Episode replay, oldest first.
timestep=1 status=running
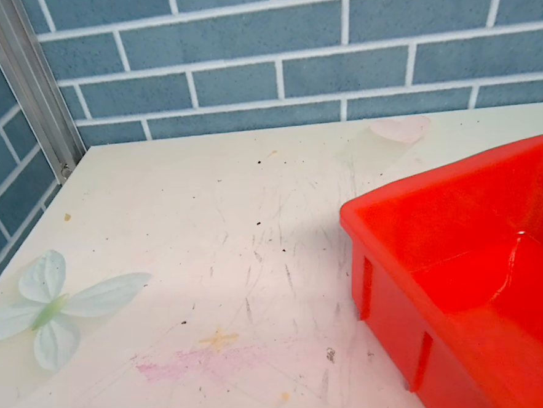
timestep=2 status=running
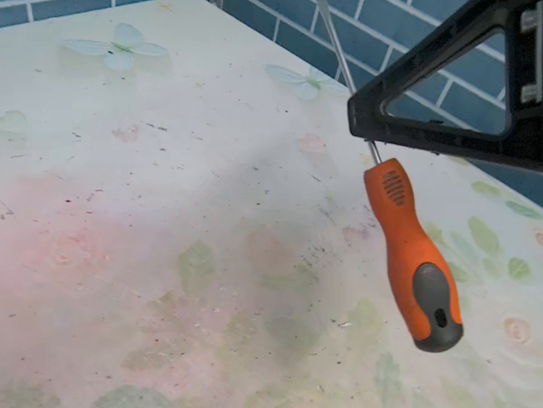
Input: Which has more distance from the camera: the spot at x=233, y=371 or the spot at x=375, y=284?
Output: the spot at x=375, y=284
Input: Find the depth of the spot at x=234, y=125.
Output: ~17.9 inches
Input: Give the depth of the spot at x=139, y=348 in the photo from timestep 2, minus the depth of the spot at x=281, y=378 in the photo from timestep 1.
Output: 1.6 inches
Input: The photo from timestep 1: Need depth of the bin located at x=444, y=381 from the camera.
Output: ~6.4 inches
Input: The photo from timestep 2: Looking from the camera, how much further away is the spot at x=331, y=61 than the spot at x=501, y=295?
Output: ~11.0 inches
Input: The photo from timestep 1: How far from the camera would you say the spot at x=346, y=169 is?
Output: ~14.2 inches
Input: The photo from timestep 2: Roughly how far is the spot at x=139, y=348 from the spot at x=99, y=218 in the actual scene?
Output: ~4.4 inches
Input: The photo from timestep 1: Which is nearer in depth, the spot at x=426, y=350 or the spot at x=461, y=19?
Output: the spot at x=426, y=350
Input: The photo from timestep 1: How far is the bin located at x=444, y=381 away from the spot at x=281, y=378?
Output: ~3.3 inches
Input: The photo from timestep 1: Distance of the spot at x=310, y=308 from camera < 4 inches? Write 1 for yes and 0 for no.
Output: 0
